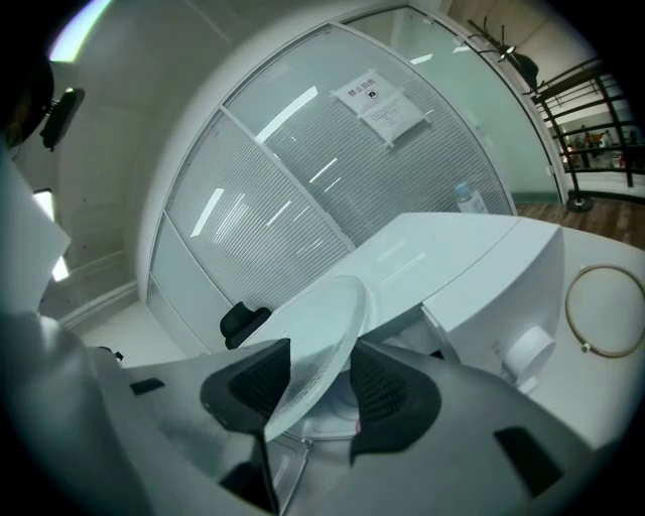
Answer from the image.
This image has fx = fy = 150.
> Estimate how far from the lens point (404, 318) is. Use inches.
I'd say 4.0 inches.
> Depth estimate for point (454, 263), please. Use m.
Its depth is about 0.084 meters.
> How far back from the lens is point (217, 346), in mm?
That's 1423 millimeters.
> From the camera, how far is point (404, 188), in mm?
It's roughly 704 millimeters from the lens.
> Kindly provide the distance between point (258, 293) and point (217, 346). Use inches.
Straight line: 43.9 inches.
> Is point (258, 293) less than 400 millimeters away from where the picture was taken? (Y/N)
N
